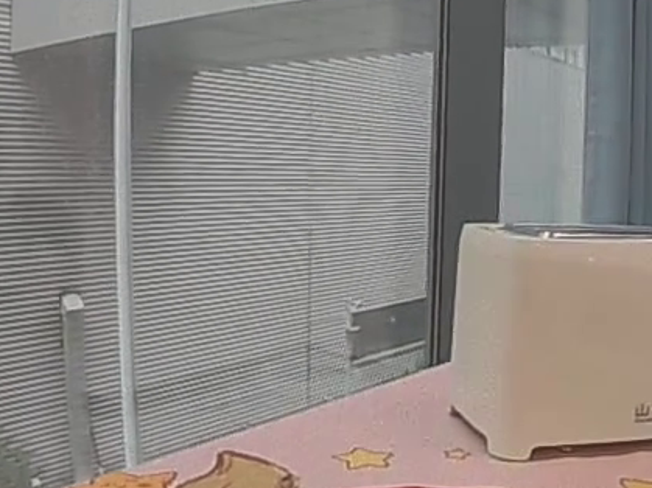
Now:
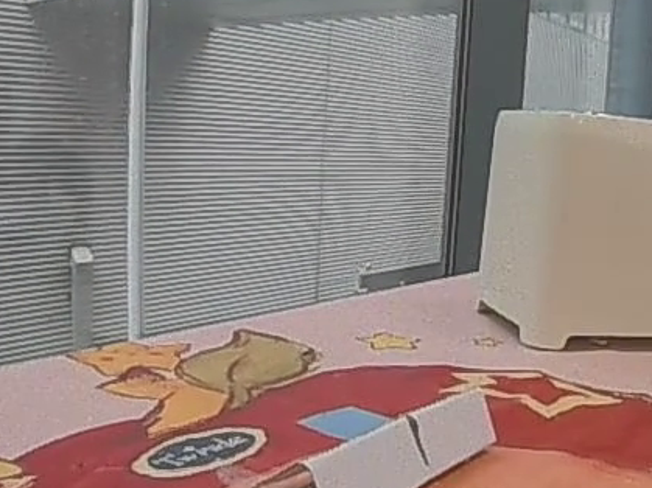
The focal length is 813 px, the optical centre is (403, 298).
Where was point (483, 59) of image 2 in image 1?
[460, 101]
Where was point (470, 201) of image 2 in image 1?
[447, 268]
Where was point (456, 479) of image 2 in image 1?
out of view
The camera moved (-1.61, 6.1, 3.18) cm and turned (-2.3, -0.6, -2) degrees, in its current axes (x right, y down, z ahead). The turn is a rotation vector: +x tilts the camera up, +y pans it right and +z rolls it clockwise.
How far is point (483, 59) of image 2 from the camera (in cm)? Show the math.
Match in image 1: (460, 101)
Lens distortion: small
Without the rotation = (460, 101) rotated by (2.3, 0.6, 2) degrees = (477, 68)
Shift in y = 68 - 59 = 9 px, too small to triangulate
Estimated depth ~ 208.2 cm
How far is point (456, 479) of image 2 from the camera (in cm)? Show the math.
Match in image 1: out of view, so can't triangulate
Estimated depth ~ 32.6 cm
